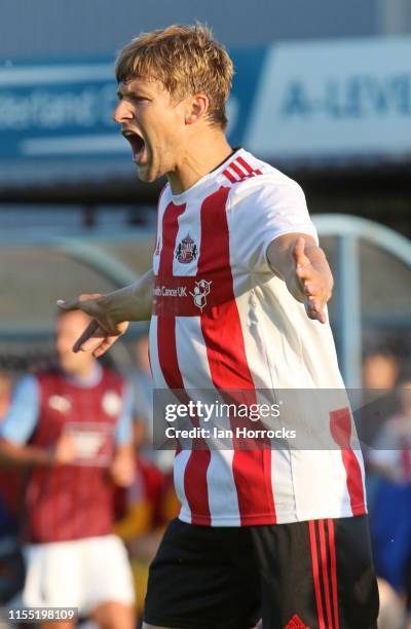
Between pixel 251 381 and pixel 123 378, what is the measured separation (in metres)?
6.81

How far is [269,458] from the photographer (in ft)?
19.7

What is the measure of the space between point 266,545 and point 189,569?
447 mm

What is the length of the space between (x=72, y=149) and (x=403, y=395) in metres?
13.9

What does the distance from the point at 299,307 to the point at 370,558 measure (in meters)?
0.64

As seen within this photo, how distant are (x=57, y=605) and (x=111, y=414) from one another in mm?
1088

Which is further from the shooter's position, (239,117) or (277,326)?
(239,117)

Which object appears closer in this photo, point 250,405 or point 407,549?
point 250,405

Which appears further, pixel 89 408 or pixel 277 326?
pixel 89 408

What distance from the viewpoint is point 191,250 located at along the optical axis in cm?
612

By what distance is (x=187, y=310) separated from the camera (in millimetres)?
6145

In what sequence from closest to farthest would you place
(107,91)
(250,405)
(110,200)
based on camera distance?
(250,405), (107,91), (110,200)

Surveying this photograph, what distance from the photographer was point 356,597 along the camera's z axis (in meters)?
6.01

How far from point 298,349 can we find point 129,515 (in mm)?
6798

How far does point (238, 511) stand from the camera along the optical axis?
6.07m

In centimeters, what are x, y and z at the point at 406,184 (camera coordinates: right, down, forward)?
(217, -141, 2841)

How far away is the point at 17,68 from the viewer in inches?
911

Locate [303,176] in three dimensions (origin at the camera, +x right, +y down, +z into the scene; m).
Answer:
(0.98, -1.38, 26.28)

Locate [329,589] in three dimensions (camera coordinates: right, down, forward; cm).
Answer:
(28, 62, 595)

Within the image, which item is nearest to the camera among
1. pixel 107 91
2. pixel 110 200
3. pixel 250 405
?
pixel 250 405

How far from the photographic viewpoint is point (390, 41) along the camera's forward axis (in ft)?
79.5

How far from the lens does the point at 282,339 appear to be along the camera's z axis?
19.6ft

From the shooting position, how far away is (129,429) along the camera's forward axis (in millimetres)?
12305
